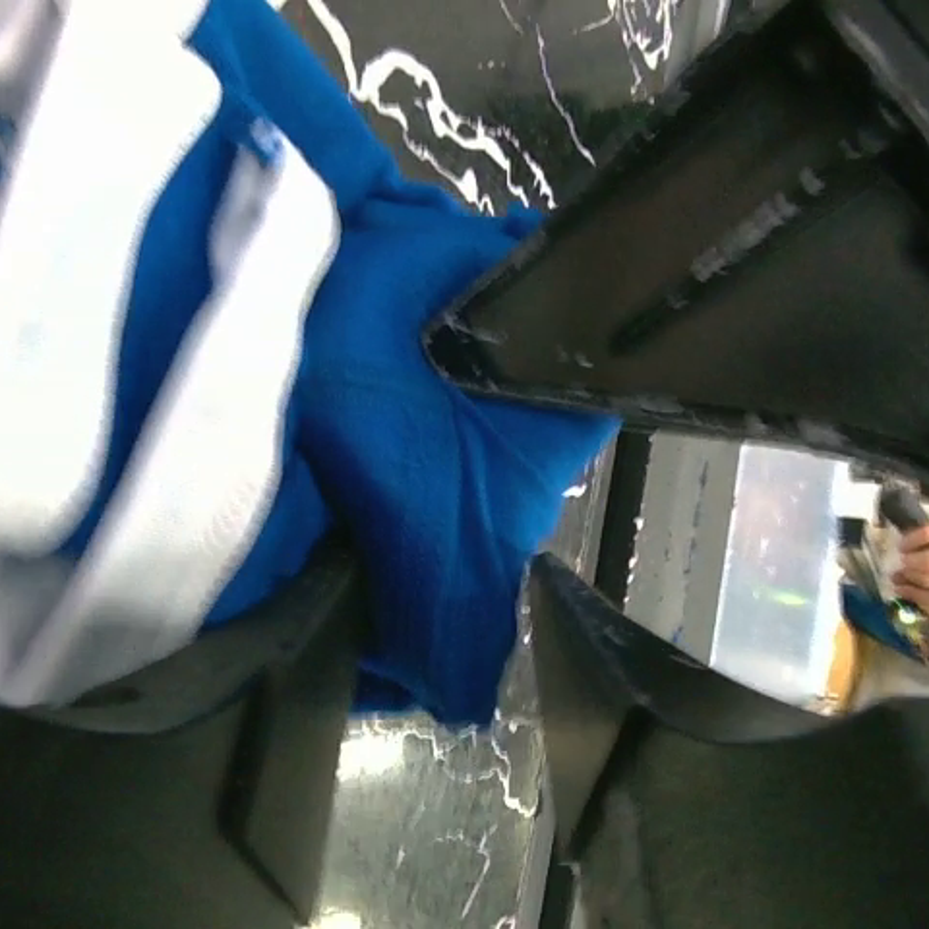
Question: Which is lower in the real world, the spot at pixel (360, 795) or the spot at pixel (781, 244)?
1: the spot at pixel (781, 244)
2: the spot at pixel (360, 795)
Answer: 2

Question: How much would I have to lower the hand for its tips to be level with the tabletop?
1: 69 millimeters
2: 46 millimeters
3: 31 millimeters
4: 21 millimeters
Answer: 4

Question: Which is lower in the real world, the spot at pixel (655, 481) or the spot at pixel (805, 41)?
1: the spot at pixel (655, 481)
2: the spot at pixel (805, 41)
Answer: 1

